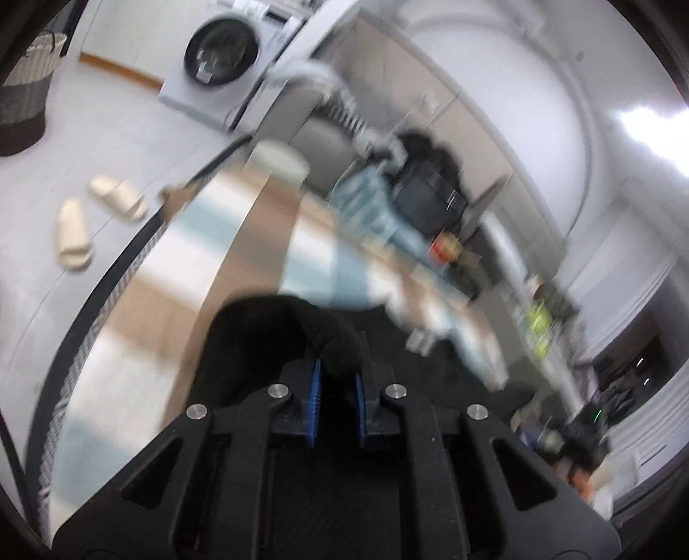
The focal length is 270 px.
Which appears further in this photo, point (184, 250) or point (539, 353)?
point (539, 353)

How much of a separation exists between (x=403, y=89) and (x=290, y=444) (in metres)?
2.74

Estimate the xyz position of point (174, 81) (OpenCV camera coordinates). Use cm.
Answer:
(-115.1, -135.2, 127.3)

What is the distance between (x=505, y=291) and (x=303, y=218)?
106.0cm

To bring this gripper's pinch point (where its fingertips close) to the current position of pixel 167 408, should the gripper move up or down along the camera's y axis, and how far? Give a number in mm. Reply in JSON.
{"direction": "down", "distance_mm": 66}

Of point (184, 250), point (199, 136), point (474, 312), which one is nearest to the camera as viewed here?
point (184, 250)

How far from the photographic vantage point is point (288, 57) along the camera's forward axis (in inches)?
53.97

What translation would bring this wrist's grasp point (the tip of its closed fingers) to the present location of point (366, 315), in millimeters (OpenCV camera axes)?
(41, 26, 234)

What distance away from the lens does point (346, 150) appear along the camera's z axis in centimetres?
153.2

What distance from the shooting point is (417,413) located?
6.7 centimetres

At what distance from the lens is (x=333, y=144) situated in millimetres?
1509

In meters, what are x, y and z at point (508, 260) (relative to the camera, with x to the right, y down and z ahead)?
(1.920, -0.126, 2.565)

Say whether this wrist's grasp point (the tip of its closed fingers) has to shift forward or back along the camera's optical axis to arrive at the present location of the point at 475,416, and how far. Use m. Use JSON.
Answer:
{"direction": "back", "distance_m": 0.067}

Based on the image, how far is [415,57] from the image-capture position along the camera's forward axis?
1847 mm

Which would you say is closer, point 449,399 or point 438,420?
point 438,420

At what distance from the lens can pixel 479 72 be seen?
187.3 cm

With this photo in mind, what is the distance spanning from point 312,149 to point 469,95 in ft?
6.29

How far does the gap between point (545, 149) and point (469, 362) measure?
3.42m

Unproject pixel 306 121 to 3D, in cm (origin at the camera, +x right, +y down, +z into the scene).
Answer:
(-18.3, -91.8, 145.4)

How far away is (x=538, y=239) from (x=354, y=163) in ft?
10.80

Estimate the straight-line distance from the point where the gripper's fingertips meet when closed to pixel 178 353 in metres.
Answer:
0.14

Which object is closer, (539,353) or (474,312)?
(474,312)

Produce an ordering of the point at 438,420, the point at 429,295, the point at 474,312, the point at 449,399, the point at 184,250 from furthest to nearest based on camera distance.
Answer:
the point at 474,312, the point at 429,295, the point at 449,399, the point at 184,250, the point at 438,420

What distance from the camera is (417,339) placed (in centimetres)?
41.2

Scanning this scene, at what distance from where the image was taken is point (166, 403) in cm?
15.2

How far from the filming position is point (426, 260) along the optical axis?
43.37 inches

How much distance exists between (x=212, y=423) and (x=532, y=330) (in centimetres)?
138.7
